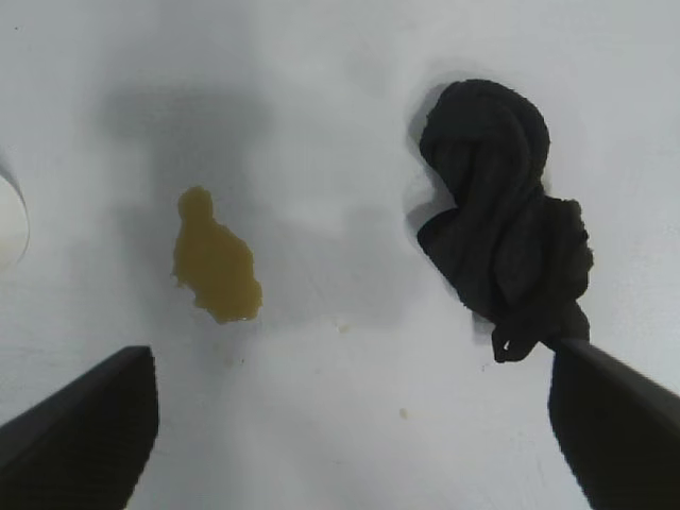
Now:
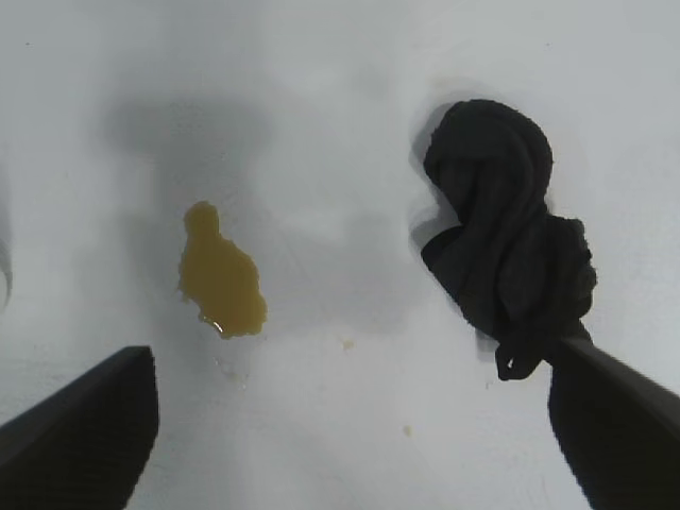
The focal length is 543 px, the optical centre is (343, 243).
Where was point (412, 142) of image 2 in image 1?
[408, 124]
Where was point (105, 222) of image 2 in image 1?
[98, 208]
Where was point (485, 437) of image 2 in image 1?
[481, 419]
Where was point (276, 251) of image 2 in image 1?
[271, 235]
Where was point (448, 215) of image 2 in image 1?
[445, 197]
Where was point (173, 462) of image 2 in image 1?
[170, 447]
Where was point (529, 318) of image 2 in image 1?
[525, 300]
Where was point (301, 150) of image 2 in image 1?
[295, 133]
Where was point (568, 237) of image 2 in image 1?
[565, 218]
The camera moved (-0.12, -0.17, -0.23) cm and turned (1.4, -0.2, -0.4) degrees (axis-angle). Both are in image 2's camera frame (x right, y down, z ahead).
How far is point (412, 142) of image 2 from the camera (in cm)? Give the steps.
In image 1: (408, 124)
Lens distortion: small
Without the rotation = (408, 124) rotated by (-1.4, 0.2, 0.4) degrees = (410, 138)
Parallax in y = 138 - 142 = -4 px, too small to triangulate
Estimated depth ≈ 27.4 cm
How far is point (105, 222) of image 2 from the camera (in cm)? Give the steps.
In image 1: (98, 208)
Lens distortion: small
Without the rotation = (98, 208) rotated by (-1.4, 0.2, 0.4) degrees = (101, 220)
Parallax in x = 101 - 105 = -4 px, too small to triangulate
Estimated depth ≈ 31.2 cm
